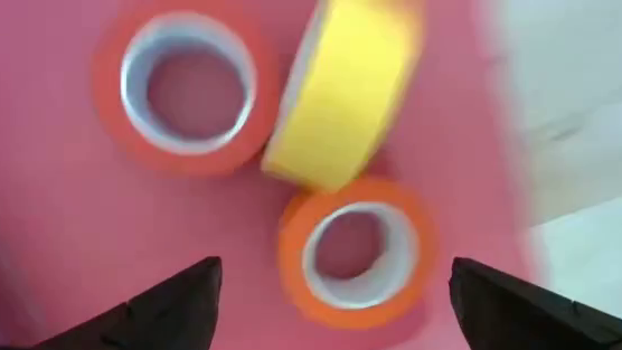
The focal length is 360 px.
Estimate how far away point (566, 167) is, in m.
0.169
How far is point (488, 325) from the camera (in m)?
0.086
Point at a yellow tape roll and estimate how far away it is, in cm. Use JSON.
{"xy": [361, 45], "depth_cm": 8.6}
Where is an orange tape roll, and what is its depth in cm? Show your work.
Position in the image: (168, 27)
Opposite edges: (93, 87), (279, 87)
Size in the image = 279 − 93 = 186 px
Actual size ≈ 5.6 cm
Distance = focal length × actual size / size in the image = 360 × 5.6 / 186 = 10.8 cm
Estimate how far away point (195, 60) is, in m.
0.139
